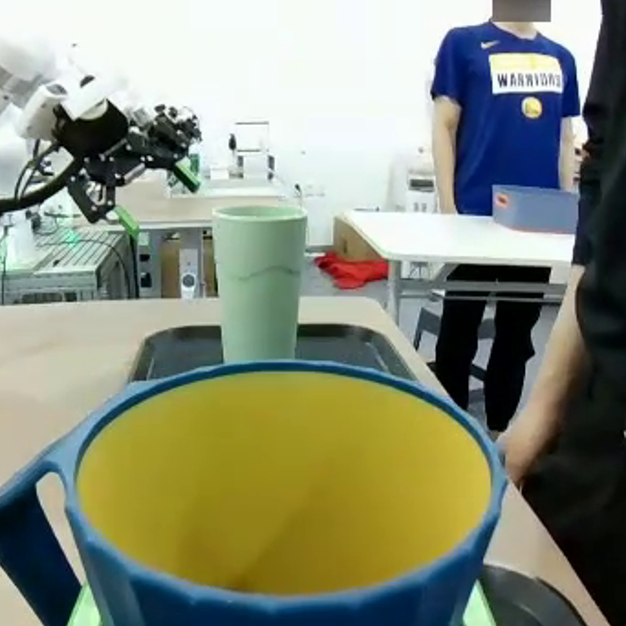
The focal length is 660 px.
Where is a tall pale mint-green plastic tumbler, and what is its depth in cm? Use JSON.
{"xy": [260, 242], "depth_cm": 55.2}
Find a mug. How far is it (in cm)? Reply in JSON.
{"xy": [284, 522], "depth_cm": 14.9}
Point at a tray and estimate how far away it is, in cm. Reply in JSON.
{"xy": [187, 348], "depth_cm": 71.2}
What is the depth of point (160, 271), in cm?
263.2
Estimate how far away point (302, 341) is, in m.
0.74
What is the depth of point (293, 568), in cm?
15.4
